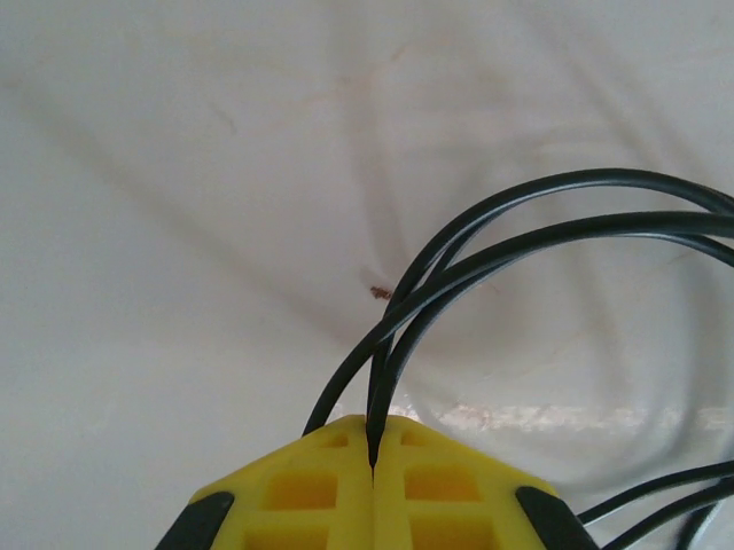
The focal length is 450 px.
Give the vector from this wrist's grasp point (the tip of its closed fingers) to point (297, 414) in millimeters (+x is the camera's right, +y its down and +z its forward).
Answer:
(-22, 7, 40)

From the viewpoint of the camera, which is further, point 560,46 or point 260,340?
point 260,340

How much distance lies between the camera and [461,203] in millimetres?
116

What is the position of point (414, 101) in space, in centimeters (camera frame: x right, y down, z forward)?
(1.2, -4.4, 11.3)

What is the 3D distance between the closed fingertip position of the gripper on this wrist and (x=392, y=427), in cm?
1.1

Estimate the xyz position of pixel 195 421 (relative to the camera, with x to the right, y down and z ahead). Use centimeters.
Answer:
(-5.3, 4.5, 13.9)

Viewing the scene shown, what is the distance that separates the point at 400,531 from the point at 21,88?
5.92 inches

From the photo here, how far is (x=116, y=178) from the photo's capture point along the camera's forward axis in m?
0.128

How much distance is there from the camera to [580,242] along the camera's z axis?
0.375ft

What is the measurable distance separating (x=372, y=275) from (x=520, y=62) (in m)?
0.064

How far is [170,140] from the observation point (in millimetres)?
123

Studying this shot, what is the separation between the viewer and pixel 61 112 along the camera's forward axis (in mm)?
126

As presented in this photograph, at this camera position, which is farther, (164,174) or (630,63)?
(164,174)

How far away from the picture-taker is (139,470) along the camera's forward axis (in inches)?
5.72

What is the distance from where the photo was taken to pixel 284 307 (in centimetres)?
12.8

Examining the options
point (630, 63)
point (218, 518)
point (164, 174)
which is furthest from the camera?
point (164, 174)

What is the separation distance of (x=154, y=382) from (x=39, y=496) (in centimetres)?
6.5

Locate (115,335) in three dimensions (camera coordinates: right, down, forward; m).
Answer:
(-0.077, 0.019, 0.137)

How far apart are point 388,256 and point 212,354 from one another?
0.060 meters

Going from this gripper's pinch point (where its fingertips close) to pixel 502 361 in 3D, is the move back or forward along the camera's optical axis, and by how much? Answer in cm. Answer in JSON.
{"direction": "forward", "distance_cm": 2.9}

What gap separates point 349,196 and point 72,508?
0.466 feet

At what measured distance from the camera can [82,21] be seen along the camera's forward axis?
12.1 cm

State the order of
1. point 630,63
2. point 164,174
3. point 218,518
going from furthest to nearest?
point 164,174 > point 630,63 > point 218,518

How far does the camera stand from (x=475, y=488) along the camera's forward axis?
0.066 meters

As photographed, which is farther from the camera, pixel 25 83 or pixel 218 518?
pixel 25 83

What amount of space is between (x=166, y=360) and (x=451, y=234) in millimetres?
93

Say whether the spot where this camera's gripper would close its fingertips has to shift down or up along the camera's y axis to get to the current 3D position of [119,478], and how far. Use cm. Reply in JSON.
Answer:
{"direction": "down", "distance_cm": 3.2}
